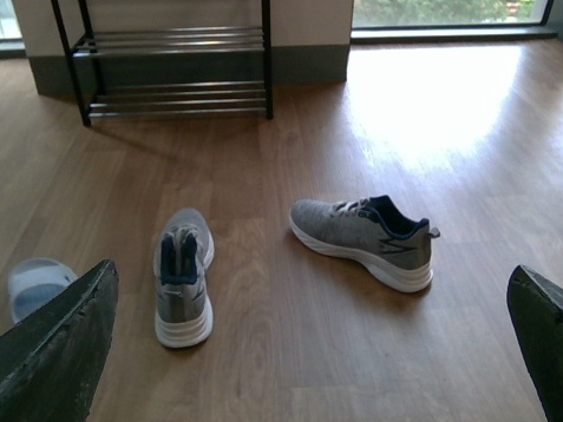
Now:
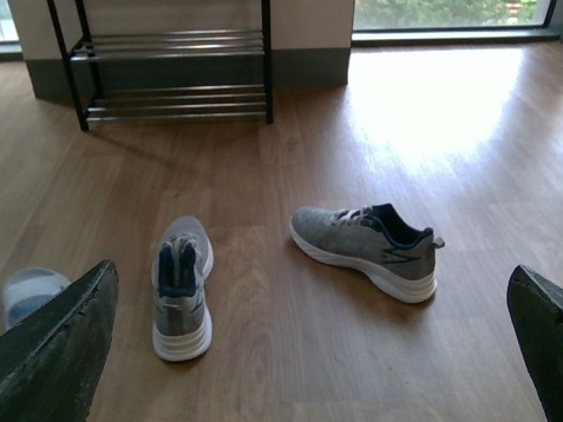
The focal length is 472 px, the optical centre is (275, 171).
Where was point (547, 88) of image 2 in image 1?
[544, 85]
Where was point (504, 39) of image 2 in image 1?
[503, 37]
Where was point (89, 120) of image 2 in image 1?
[91, 116]
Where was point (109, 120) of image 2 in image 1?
[111, 116]
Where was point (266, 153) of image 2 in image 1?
[266, 148]
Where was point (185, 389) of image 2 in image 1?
[187, 374]
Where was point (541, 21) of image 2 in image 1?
[538, 19]
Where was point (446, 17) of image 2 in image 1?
[446, 15]
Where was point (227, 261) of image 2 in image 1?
[227, 252]
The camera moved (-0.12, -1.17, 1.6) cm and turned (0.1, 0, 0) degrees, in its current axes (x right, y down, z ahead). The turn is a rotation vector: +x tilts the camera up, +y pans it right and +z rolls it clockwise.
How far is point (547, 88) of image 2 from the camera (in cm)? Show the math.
Same point in image 1: (544, 85)
Lens distortion: small
With the camera's turn undone = (544, 85) rotated by (-0.1, 0, 0) degrees = (544, 86)
Parallax in x = 544 - 547 = -3 px, too small to triangulate
Depth ≈ 144.8 cm
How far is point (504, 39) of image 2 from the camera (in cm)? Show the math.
Same point in image 1: (503, 37)
Lens distortion: small
With the camera's turn undone = (503, 37) rotated by (-0.1, 0, 0) degrees = (503, 38)
Parallax in x = 503 - 504 = -1 px, too small to triangulate
Depth ≈ 178.5 cm
